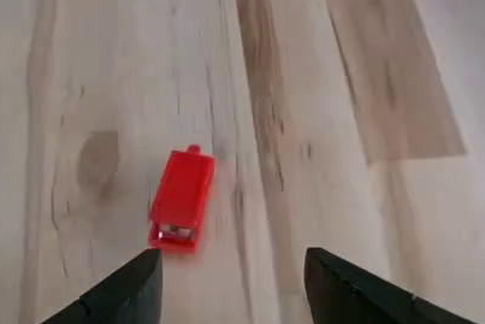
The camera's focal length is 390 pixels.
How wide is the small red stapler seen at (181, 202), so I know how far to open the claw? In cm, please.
Looks like 1.7 centimeters.
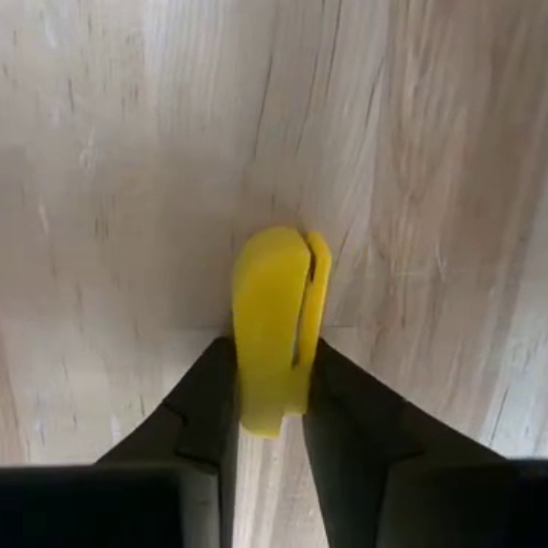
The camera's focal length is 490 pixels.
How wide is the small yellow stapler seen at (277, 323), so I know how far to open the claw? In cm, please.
Looks like 1.6 centimeters.
